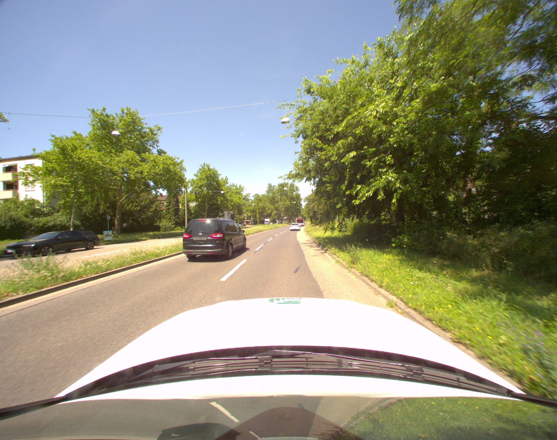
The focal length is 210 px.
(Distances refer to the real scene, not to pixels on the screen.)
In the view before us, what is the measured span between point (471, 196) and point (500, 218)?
2583 mm

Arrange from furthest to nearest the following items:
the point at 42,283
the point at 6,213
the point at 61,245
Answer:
the point at 6,213, the point at 61,245, the point at 42,283

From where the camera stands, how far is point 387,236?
10033mm

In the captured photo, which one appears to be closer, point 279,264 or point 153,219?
point 279,264

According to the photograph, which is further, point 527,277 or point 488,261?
point 488,261

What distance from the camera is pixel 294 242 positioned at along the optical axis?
1630 centimetres

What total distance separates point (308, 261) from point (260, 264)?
77.8 inches

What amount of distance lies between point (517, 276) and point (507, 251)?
602 millimetres

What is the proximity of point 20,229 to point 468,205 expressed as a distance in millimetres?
42777

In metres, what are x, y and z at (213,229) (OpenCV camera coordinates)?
(-2.48, 0.39, 7.53)

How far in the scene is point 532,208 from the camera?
6791mm

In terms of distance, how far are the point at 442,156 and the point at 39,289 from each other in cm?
1239

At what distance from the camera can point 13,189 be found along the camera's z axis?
113 feet

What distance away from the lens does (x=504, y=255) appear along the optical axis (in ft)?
16.4

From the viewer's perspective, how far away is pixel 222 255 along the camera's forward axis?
306 inches

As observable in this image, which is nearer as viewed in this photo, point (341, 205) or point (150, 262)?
point (150, 262)

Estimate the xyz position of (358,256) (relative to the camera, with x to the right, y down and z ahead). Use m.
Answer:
(2.58, 1.26, 7.09)

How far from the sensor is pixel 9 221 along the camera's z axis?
959 inches

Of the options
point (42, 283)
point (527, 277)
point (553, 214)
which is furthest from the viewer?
point (553, 214)

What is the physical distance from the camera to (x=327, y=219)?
1393 cm

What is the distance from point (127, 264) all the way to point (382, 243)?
1110 cm

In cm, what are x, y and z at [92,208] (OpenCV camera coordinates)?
(-2896, -150, 3174)

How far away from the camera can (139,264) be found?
7377 mm
